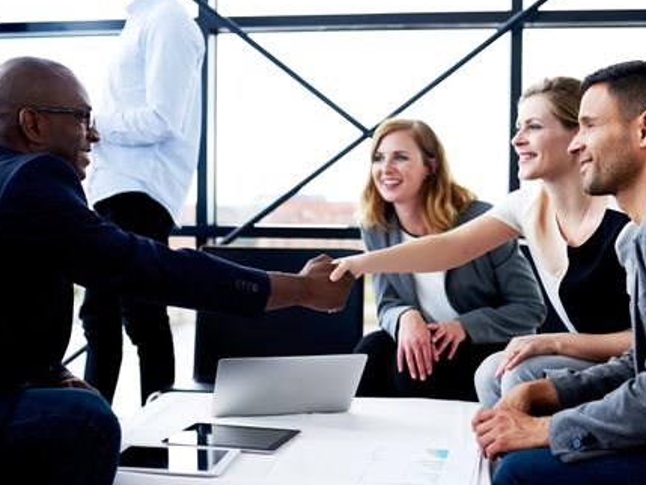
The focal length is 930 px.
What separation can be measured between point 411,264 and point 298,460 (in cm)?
104

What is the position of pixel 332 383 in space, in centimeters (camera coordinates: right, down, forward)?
(2, 27, 177)

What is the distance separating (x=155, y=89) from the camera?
2698mm

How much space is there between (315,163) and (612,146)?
2347mm

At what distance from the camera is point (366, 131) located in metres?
3.64

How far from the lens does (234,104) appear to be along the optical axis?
390cm

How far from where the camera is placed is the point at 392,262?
2378 millimetres

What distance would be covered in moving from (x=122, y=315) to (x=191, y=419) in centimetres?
109

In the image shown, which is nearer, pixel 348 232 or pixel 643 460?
pixel 643 460

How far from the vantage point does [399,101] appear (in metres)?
3.76

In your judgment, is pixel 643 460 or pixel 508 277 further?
pixel 508 277

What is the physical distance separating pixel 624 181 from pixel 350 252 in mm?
1219

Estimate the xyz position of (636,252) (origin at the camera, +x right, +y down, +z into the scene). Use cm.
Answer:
(49, 2, 145)

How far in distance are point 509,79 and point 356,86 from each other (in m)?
0.61

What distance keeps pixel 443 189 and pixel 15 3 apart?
228cm

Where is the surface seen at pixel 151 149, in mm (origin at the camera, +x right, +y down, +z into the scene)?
(-511, -275, 2756)

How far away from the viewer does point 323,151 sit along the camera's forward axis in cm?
387

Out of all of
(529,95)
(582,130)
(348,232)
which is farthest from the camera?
(348,232)

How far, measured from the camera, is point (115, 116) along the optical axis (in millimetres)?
2728

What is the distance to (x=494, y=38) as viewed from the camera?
3.51m

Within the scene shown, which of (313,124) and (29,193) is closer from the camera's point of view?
(29,193)

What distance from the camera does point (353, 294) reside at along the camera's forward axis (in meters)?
2.74

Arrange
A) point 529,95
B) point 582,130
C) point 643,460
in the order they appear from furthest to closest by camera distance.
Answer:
point 529,95 → point 582,130 → point 643,460
